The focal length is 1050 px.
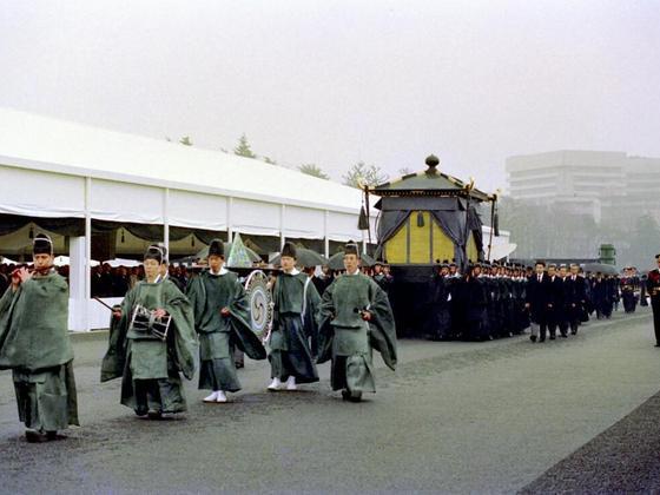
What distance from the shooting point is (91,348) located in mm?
19535

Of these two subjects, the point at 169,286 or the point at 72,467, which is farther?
the point at 169,286

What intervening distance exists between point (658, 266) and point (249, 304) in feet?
39.0

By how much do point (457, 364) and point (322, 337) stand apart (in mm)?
4515

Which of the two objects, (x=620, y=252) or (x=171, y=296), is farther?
(x=620, y=252)

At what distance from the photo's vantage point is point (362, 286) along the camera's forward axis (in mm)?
12099

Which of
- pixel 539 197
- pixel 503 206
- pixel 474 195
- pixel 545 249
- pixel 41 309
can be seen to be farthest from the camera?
pixel 545 249

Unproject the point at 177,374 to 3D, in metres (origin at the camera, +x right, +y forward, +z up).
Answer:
(-1.44, 9.96, -1.20)

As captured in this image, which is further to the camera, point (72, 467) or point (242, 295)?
point (242, 295)

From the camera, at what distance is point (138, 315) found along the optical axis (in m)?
9.91

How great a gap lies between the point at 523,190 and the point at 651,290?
7.82 metres

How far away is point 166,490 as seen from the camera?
641 centimetres

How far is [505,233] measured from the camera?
48438mm

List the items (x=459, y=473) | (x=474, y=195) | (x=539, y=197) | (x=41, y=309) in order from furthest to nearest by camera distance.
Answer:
(x=539, y=197), (x=474, y=195), (x=41, y=309), (x=459, y=473)

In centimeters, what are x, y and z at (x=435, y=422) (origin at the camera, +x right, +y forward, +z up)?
(96, 959, -160)

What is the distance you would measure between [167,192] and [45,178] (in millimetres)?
4160

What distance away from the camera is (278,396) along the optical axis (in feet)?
39.2

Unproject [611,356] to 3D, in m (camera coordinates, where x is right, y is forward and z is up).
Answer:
(4.79, 17.90, -1.86)

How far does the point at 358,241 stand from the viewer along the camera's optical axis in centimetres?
3609

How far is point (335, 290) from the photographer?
12180mm

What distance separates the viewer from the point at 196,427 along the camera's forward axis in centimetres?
935

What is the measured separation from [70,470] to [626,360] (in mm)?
11912

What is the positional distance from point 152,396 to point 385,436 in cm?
248
